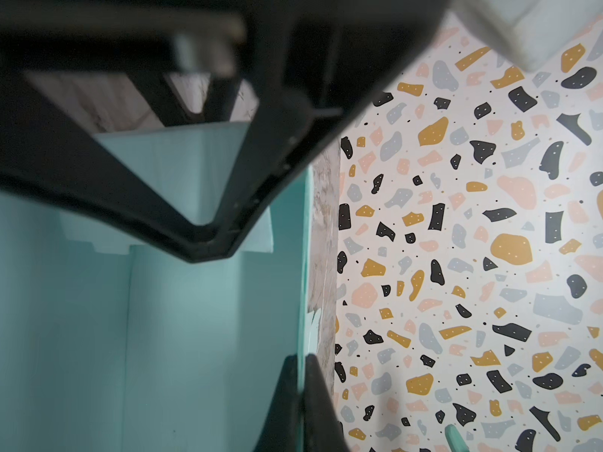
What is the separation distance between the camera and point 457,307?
52.3cm

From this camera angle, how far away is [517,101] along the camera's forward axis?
459 millimetres

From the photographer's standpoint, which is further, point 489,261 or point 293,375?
point 489,261

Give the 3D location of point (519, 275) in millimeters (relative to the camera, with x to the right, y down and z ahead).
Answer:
(409, 88, 481)

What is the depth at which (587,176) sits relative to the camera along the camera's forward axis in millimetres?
436

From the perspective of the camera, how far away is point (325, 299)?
1.614 feet

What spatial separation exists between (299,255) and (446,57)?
57.3 centimetres

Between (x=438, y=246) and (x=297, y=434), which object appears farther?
(x=438, y=246)

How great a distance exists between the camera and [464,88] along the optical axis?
48.7 centimetres

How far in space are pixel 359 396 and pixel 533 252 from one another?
1.511 ft

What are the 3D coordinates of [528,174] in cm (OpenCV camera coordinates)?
(41.2, -8.7, 46.4)

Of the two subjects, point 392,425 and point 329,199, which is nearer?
point 329,199

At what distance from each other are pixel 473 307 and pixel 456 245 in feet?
0.391

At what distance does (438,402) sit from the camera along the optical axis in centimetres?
54.9

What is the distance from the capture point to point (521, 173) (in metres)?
0.467

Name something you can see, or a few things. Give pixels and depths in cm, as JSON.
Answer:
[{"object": "standing box panel", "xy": [215, 313], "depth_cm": 12.5}]

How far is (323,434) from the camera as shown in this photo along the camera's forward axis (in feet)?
0.200

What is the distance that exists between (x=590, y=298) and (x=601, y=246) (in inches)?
3.43
